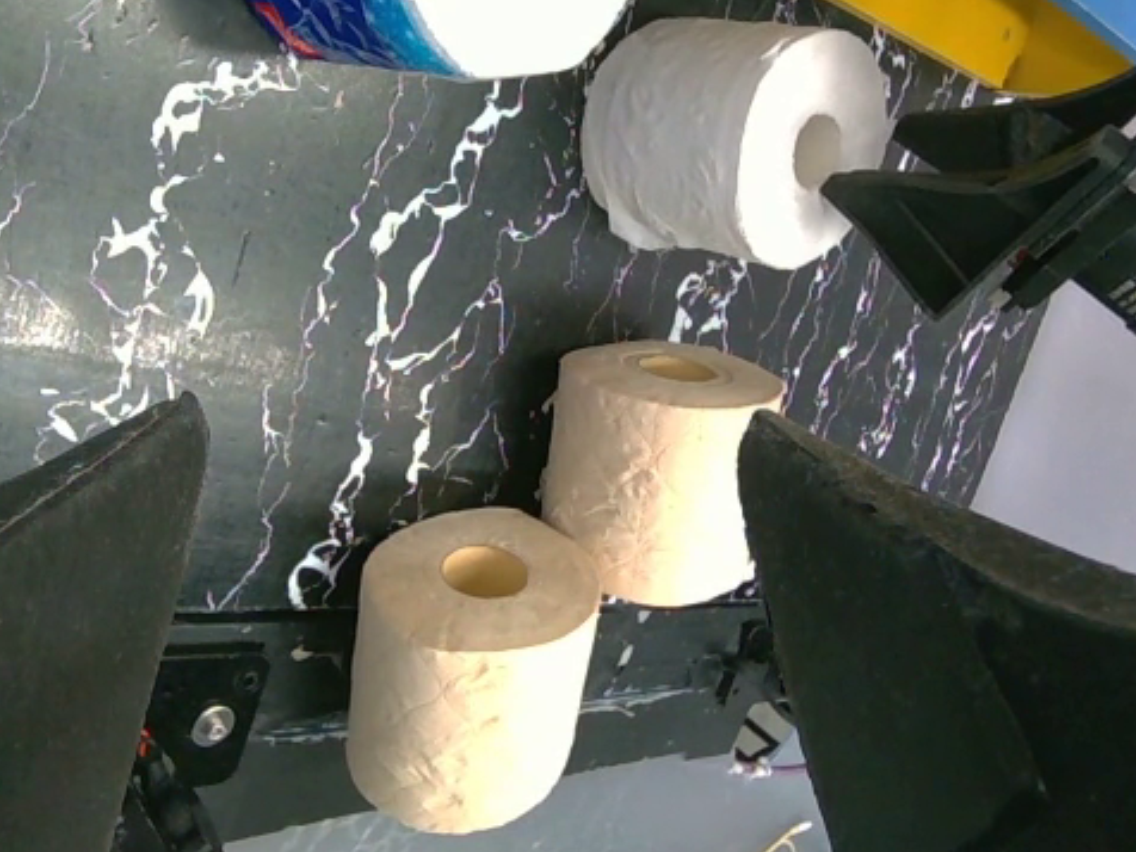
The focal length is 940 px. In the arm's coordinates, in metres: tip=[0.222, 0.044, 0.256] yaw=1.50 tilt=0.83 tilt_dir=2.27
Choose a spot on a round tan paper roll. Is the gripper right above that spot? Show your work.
Round tan paper roll: at (480, 602)
Spot straight below the gripper: (53, 182)
Offset right in the image ≈ 0.134 m
Offset up in the image ≈ -0.193 m
Image right, in the arm's axes = (cos(yaw), sin(yaw)) = (cos(1.50), sin(1.50)) = (0.071, 0.997)
Image up, in the arm's axes = (-sin(yaw), cos(yaw)) = (-0.997, 0.071)
Move = offset right · image right + offset up · image up = 0.134 · (0.071, 0.997) + (-0.193) · (-0.997, 0.071) = (0.202, 0.120) m
New position = tip + move = (0.222, 0.044) + (0.202, 0.120) = (0.424, 0.164) m
Length of the move = √(0.202² + 0.120²) = 0.235 m
Lined up (within 0.02 m)? 0.235 ≥ 0.02, so no
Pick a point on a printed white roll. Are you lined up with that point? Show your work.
Printed white roll: at (719, 120)
Spot straight below the gripper: (53, 182)
Offset right in the image ≈ 0.250 m
Offset up in the image ≈ 0.011 m
Image right, in the arm's axes = (cos(yaw), sin(yaw)) = (cos(1.50), sin(1.50)) = (0.071, 0.997)
Image up, in the arm's axes = (-sin(yaw), cos(yaw)) = (-0.997, 0.071)
Move = offset right · image right + offset up · image up = 0.250 · (0.071, 0.997) + 0.011 · (-0.997, 0.071) = (0.007, 0.250) m
New position = tip + move = (0.222, 0.044) + (0.007, 0.250) = (0.229, 0.294) m
Length of the move = √(0.007² + 0.250²) = 0.250 m
Lined up (within 0.02 m)? 0.250 ≥ 0.02, so no
